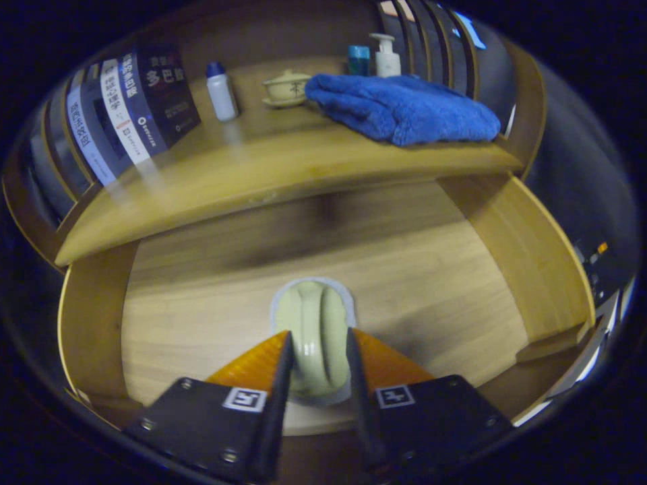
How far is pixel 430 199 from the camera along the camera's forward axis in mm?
286

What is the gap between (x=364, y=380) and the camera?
0.256 ft

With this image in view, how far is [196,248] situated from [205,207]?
168 millimetres

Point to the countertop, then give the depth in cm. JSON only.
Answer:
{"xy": [261, 175], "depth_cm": 13.8}

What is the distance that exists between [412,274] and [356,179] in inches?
5.34

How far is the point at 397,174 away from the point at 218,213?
12.0cm

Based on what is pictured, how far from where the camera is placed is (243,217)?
0.290 metres

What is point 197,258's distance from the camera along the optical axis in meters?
0.249

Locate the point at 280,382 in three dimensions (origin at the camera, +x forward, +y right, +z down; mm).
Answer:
(79, -19, 72)

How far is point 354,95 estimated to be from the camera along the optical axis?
14.2cm

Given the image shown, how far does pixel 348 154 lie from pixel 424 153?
0.061m

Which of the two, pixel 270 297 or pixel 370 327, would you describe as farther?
pixel 270 297

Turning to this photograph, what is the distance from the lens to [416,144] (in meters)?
0.156

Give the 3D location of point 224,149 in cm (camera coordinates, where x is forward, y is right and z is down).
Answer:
(18.2, -9.5, -10.4)

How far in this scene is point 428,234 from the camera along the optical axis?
24.7 centimetres

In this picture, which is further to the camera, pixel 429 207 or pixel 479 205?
pixel 429 207

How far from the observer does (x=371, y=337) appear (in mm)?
127

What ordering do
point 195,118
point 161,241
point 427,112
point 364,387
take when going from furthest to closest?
point 195,118 → point 161,241 → point 427,112 → point 364,387
